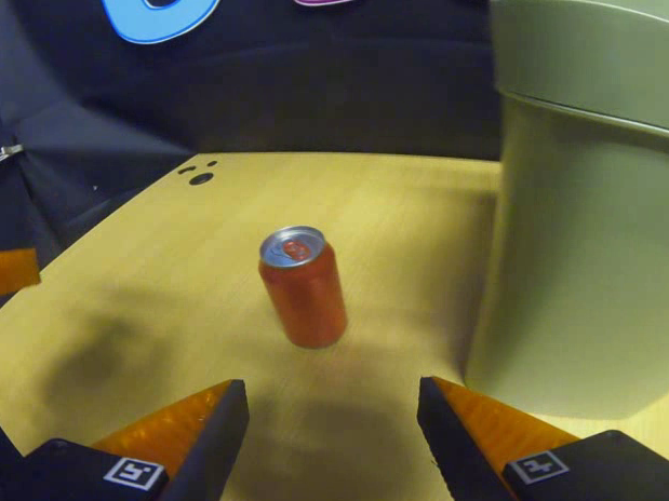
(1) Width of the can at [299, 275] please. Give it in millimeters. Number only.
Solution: 56
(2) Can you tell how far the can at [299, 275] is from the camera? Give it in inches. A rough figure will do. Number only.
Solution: 10
